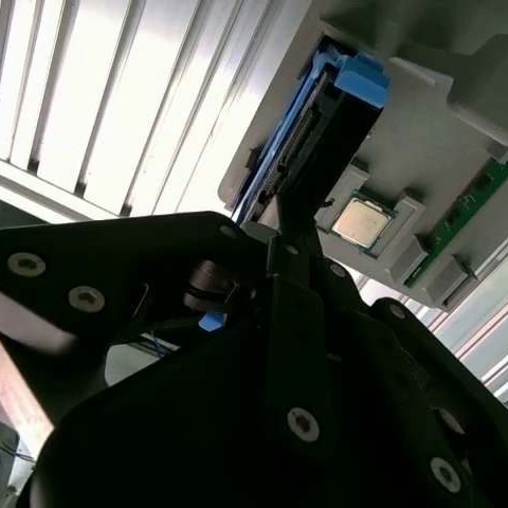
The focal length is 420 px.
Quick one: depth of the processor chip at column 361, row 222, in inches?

12 inches

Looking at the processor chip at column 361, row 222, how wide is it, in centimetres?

3 centimetres

